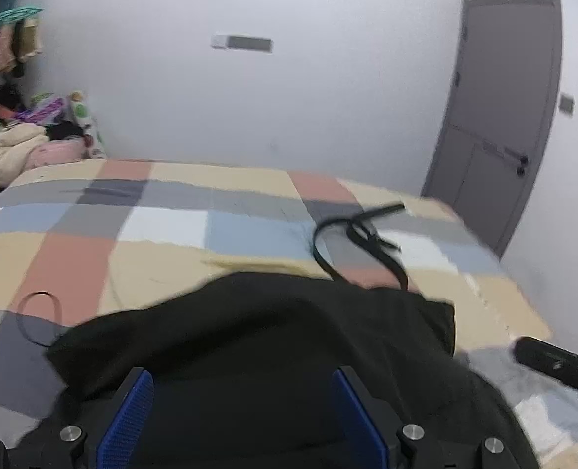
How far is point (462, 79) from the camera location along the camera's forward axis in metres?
1.643

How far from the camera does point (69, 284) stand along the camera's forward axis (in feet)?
1.384

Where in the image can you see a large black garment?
(257, 335)

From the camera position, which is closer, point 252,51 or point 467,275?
point 467,275

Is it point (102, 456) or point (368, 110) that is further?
point (368, 110)

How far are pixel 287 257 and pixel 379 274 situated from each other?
0.200 meters

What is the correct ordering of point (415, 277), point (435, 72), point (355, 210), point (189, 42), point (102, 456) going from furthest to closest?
point (435, 72) → point (189, 42) → point (355, 210) → point (415, 277) → point (102, 456)

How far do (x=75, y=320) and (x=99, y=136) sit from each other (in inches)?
68.93

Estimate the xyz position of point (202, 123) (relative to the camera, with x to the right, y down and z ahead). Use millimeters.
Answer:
(-506, -706, 1758)

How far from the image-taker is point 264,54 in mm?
1585

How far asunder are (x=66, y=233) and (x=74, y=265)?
0.449 ft

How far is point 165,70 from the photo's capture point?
1544 mm

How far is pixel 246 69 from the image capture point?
162.3cm

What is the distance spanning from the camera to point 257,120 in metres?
1.797

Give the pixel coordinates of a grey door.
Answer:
[500, 108]

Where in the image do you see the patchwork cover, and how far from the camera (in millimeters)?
[74,251], 500 millimeters

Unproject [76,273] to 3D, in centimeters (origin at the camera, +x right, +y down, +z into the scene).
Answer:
(-37.9, 5.6, 45.0)

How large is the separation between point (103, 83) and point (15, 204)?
1282mm

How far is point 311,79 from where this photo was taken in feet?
5.555

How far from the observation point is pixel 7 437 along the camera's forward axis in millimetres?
177
